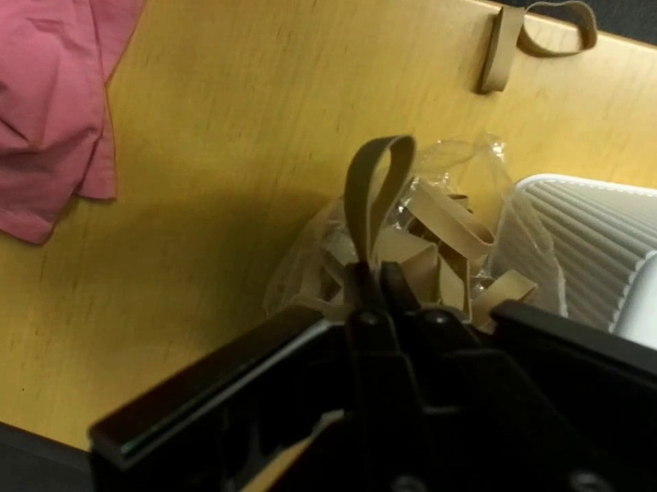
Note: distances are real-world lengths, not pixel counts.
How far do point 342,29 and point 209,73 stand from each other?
101 mm

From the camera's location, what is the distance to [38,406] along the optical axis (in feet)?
1.473

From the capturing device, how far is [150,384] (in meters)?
0.437

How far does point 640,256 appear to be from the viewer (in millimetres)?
227

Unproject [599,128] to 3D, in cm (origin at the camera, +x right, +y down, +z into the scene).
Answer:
(18.6, -8.1, 36.1)

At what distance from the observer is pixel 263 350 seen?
0.109 m

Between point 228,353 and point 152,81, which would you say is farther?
point 152,81

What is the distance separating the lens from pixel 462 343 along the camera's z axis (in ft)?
0.389

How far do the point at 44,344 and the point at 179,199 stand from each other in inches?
7.47

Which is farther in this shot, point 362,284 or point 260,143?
point 260,143

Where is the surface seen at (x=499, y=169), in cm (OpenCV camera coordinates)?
(12.1, -5.5, 37.0)

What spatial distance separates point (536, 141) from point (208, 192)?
0.243 meters

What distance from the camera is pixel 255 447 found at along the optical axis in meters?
0.107

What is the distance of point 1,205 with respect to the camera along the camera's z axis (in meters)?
0.380

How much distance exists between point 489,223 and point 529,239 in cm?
5.7

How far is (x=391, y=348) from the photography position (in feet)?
0.364

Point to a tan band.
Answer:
[358,198]

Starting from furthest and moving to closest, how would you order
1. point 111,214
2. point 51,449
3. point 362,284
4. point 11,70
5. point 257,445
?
point 51,449 → point 111,214 → point 11,70 → point 362,284 → point 257,445
